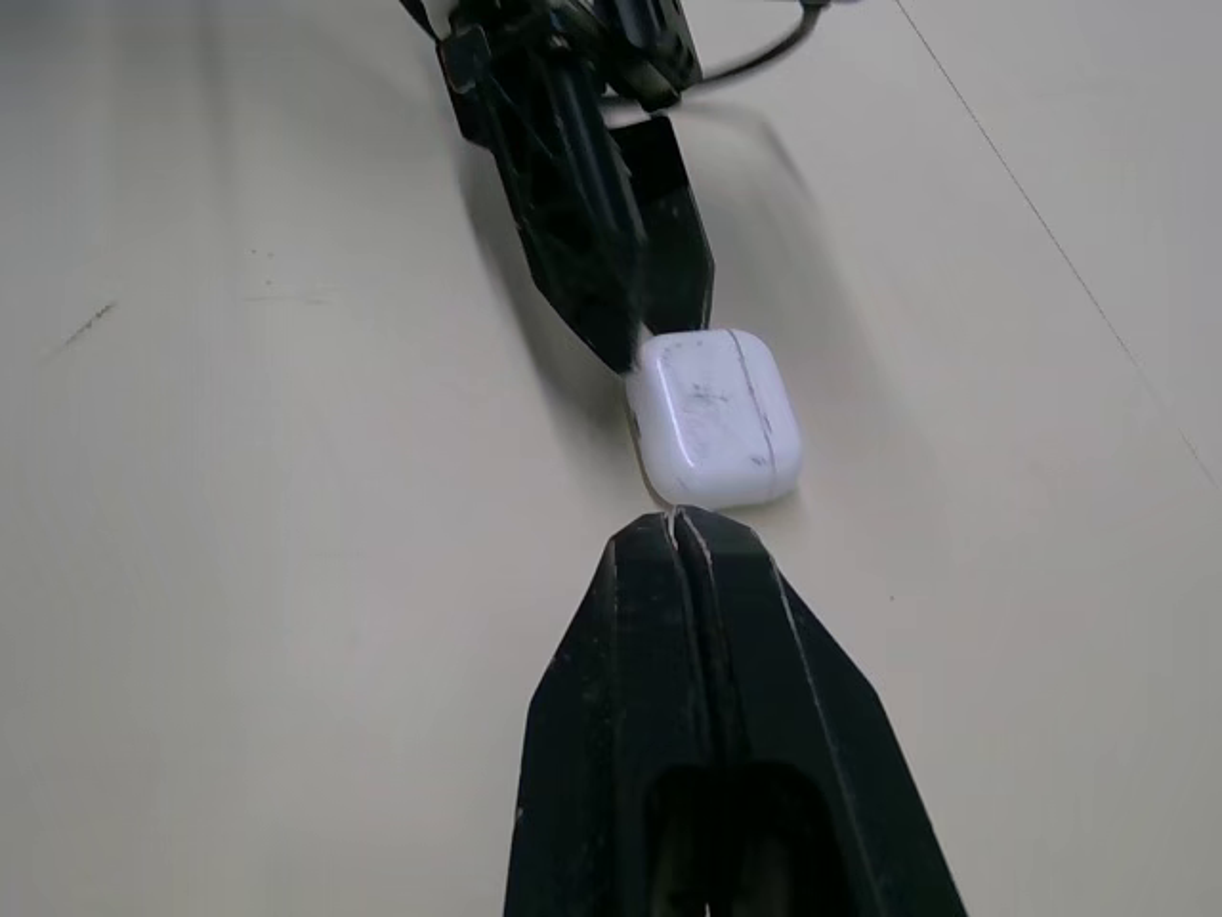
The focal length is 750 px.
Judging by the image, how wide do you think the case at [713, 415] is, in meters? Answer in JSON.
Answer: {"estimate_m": 0.045}
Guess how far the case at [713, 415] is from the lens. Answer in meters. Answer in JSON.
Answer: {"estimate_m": 0.201}
